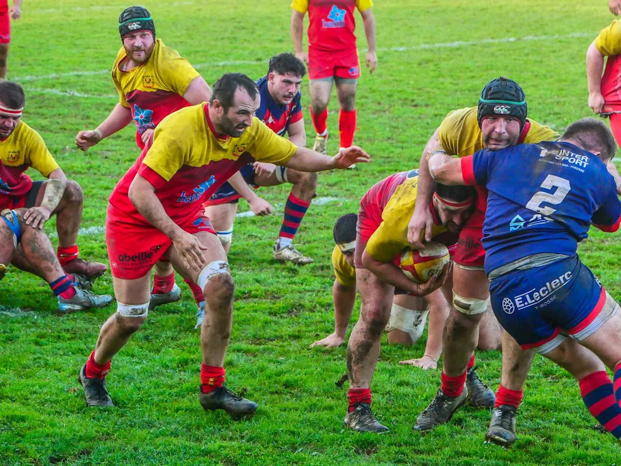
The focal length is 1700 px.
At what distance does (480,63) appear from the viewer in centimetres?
3500

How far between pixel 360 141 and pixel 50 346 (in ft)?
42.1

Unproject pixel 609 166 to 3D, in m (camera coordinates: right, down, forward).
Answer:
(1.52, -0.34, 8.62)

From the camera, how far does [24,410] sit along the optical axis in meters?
9.83

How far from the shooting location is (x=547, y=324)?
8.17 metres

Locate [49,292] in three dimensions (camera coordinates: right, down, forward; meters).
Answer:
(-2.19, 0.50, 14.28)

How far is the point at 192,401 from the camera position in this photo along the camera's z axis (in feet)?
34.2

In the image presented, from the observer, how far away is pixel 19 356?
11609mm

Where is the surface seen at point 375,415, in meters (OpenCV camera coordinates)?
(0.39, 1.09, 10.16)

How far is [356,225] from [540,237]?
3406 mm

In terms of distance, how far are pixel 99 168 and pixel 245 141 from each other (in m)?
11.6

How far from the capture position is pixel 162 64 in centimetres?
1341

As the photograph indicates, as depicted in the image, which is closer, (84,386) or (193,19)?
(84,386)

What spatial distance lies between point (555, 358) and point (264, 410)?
2284mm

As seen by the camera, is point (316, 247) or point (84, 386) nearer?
point (84, 386)

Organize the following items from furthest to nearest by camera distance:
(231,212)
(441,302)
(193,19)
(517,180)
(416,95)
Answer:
1. (193,19)
2. (416,95)
3. (231,212)
4. (441,302)
5. (517,180)

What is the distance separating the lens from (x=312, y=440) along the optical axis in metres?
9.43

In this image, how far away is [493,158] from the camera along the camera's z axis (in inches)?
331

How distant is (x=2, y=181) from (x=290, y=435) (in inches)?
195

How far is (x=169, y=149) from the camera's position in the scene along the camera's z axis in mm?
9492

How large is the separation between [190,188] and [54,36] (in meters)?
32.1

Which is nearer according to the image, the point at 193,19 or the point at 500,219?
the point at 500,219

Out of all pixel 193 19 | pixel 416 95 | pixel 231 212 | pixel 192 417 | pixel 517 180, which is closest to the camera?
pixel 517 180
